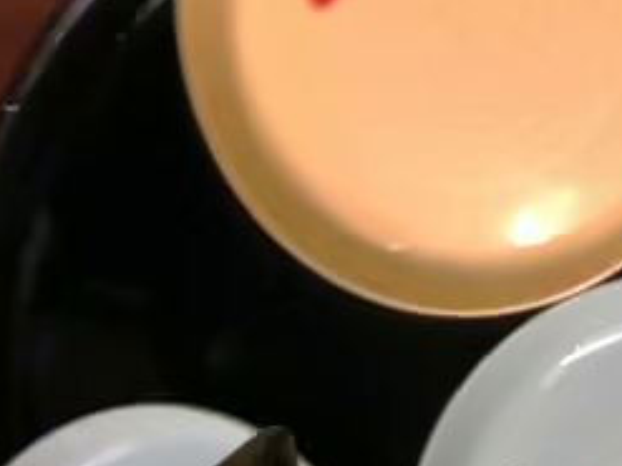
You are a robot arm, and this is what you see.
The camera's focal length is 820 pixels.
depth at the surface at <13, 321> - 35.5 centimetres
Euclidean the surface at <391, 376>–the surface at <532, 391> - 5.7 centimetres
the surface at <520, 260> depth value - 24.2 centimetres
